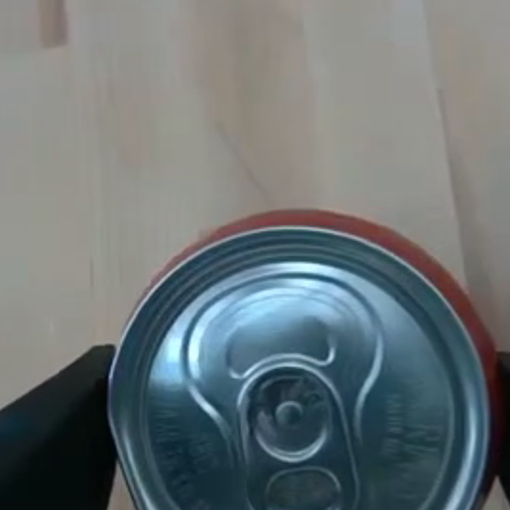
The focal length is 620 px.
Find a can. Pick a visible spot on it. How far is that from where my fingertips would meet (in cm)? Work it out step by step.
Where the fingertips would meet: pixel (305, 377), depth ≈ 11.0 cm
Can: pixel (304, 369), depth ≈ 8.6 cm
Ahead = object depth - fingertip depth = 8.6 - 11.0 = -2.4 cm
Right of the fingertips ≈ -0.2 cm
Down from the fingertips ≈ -0.5 cm
Straight-line distance = √(ahead² + right² + down²) = √((-2.4)² + (-0.2)² + (-0.5)²) = 2.5 cm
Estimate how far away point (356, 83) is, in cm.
21.5
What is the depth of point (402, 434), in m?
0.085
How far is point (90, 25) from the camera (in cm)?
23.5
